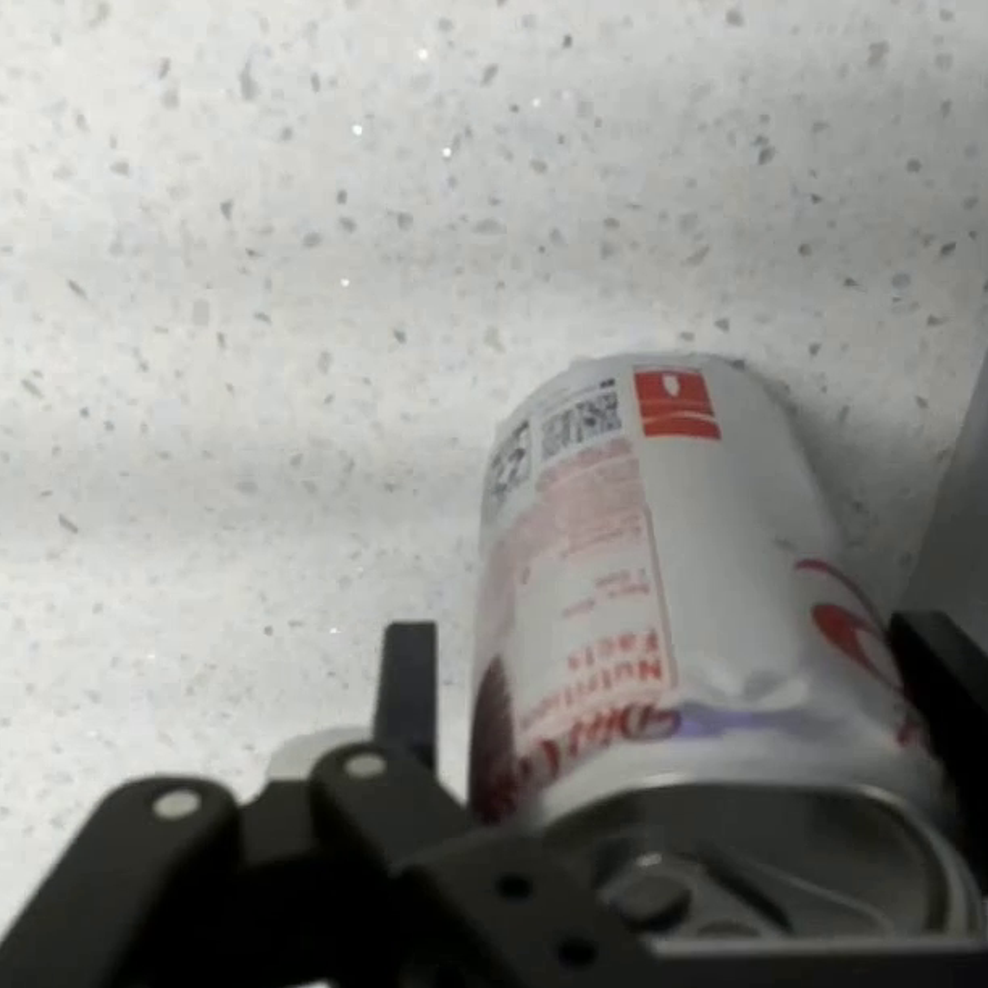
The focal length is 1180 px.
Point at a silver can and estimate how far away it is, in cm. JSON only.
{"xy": [701, 738], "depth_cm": 12.6}
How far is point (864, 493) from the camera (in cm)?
21.3
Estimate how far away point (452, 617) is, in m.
0.233
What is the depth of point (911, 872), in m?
0.129
